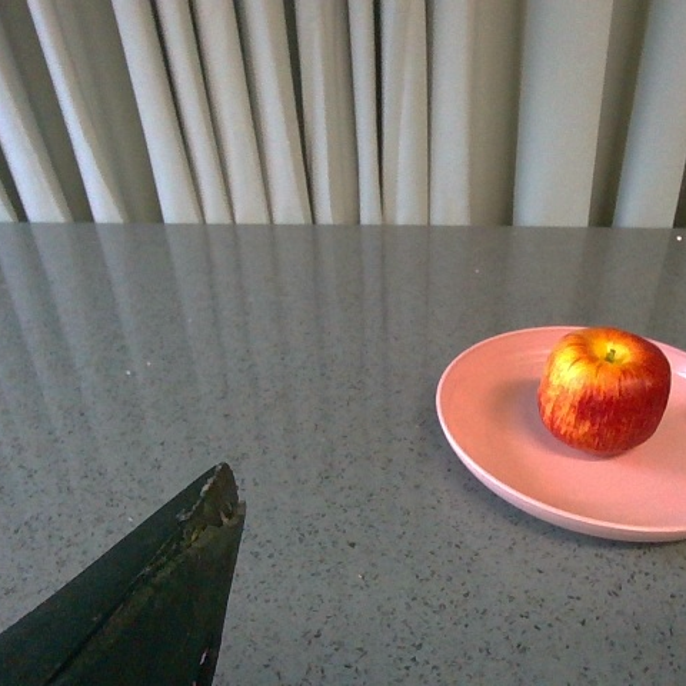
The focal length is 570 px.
### How wide is the apple at column 605, row 385, so I know how far to open the claw?
6.7 centimetres

